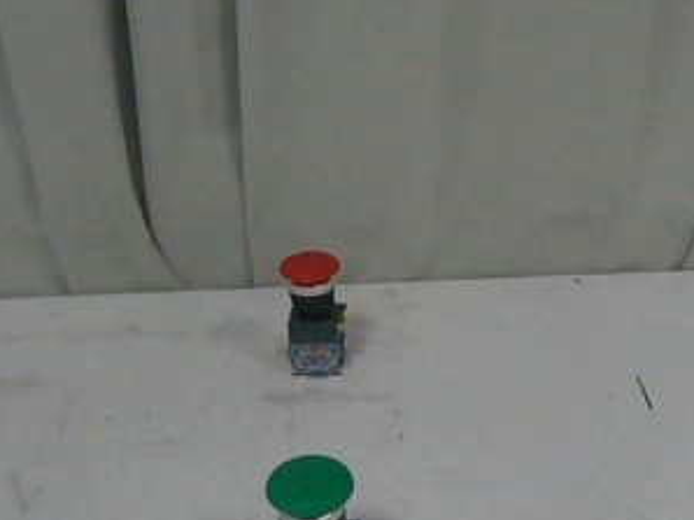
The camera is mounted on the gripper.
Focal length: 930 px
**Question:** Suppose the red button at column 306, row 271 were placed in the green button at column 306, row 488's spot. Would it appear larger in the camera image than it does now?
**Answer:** Yes

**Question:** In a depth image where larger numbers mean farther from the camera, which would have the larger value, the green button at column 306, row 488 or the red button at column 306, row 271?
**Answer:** The red button

